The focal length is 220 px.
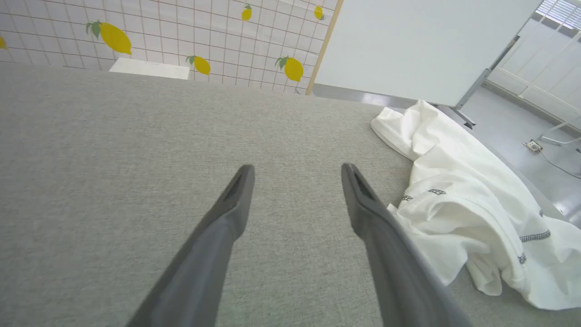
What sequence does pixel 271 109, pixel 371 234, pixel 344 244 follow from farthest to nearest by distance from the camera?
pixel 271 109
pixel 344 244
pixel 371 234

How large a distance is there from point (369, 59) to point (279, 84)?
0.53 metres

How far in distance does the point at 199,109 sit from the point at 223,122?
3.8 cm

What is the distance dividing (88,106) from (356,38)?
107.2 cm

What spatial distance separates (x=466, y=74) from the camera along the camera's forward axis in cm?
128.6

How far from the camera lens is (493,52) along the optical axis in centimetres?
120.4

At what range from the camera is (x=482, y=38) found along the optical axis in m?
1.13

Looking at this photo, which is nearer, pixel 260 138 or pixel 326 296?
pixel 326 296

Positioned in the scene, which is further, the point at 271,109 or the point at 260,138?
the point at 271,109

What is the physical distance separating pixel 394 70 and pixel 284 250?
4.185ft

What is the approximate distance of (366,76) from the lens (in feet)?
3.89

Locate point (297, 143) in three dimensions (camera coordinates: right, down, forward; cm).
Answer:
(1.2, -1.5, 28.2)

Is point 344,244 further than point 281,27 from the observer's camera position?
No

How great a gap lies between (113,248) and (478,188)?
1.029 ft

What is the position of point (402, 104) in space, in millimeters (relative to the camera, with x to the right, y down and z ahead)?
(707, -317, 1373)

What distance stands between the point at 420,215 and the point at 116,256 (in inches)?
9.70

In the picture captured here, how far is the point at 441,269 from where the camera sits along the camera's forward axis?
191 millimetres

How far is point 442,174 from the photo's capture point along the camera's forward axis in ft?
0.79

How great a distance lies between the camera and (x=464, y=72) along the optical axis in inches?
50.14

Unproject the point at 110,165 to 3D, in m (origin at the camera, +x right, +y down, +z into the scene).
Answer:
(-0.154, 0.009, 0.190)

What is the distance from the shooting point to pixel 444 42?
1.11 meters

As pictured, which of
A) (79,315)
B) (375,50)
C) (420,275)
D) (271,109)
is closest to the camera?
(420,275)

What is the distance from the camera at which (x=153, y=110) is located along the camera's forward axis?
0.849 feet
